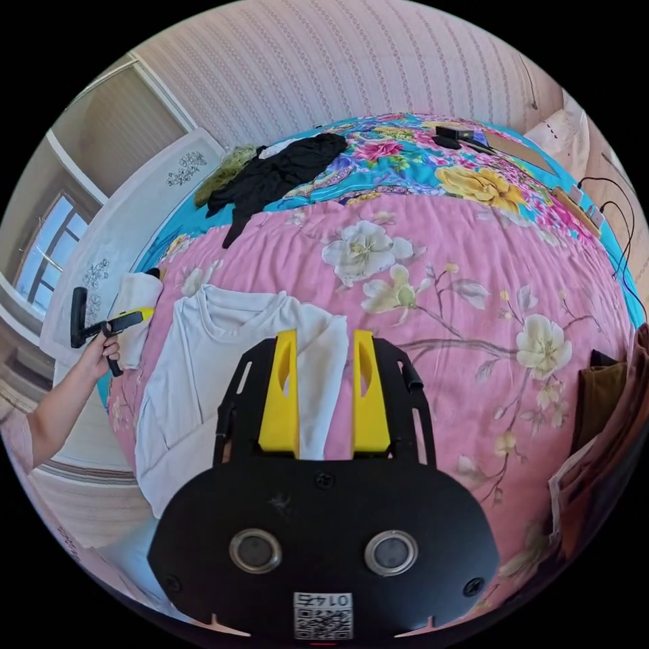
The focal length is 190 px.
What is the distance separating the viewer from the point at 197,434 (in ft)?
0.821

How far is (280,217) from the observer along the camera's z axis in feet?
1.274

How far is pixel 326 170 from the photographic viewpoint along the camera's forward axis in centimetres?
44.7

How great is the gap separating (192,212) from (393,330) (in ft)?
3.945

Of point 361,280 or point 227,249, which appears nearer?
point 361,280

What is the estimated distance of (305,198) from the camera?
398mm

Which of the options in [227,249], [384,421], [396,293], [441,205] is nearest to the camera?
[384,421]

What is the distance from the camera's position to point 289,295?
27.6cm

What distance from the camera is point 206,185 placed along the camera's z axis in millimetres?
732

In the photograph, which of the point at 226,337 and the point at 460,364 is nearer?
the point at 460,364

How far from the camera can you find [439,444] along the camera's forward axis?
0.487 feet

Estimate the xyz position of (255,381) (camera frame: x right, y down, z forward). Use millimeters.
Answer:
(-31, 23, 80)

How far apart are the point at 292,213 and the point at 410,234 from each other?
10.94 inches

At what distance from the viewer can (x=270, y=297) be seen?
0.287m

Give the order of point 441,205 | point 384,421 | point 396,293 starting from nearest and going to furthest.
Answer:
point 384,421 < point 396,293 < point 441,205

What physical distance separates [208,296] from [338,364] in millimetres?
314

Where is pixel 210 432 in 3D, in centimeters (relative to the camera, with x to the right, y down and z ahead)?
(-18.2, 16.2, 24.4)

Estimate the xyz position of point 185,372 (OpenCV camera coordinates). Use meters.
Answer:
(-0.279, 0.084, 0.314)

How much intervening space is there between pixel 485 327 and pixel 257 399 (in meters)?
0.229

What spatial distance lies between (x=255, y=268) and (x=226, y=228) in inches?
11.42

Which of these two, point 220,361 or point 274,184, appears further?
point 274,184

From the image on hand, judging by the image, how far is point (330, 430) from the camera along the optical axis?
0.629 feet

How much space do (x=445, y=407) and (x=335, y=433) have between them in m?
0.119
